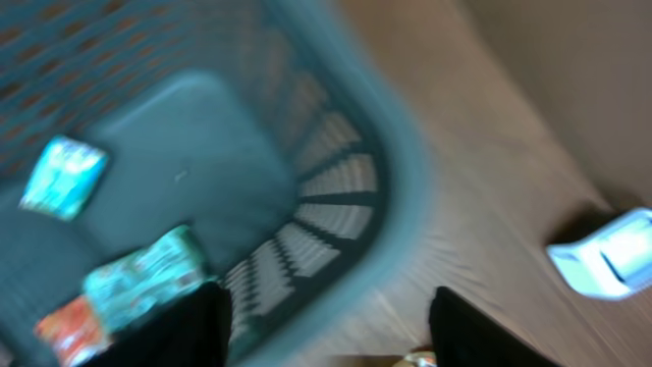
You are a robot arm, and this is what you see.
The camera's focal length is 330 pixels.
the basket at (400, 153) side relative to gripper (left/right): right
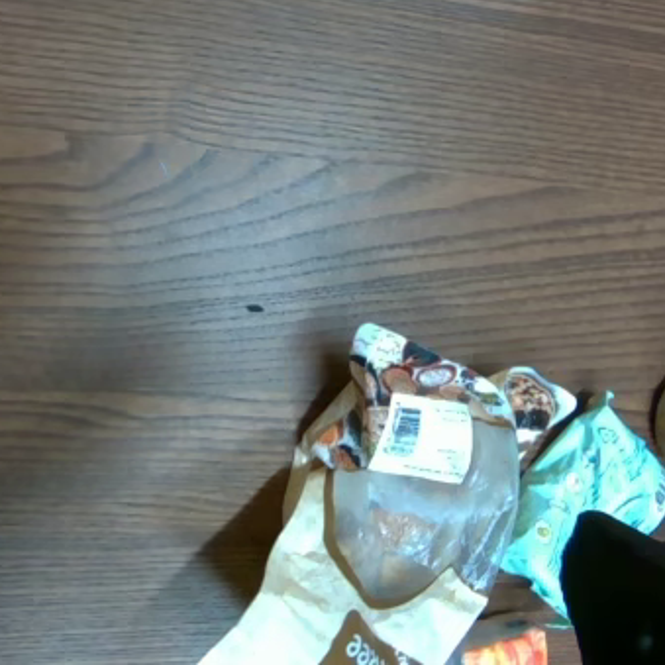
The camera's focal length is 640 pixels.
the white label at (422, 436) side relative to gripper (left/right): right
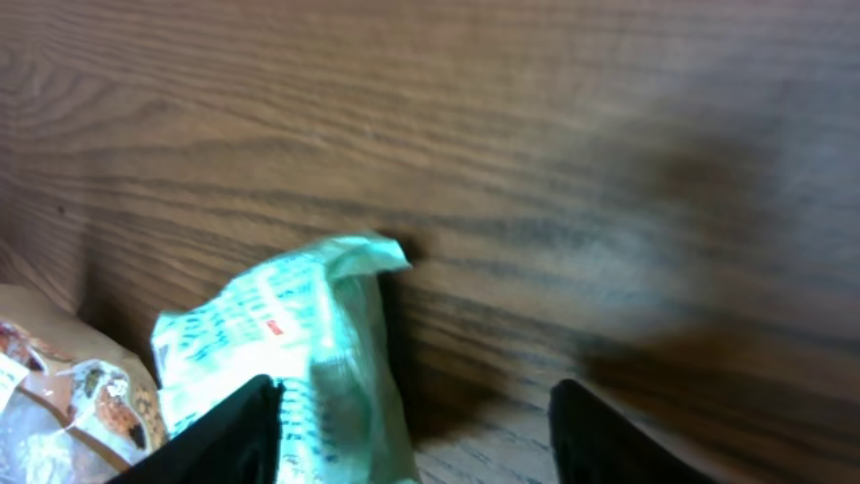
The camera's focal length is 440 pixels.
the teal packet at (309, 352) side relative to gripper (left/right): left
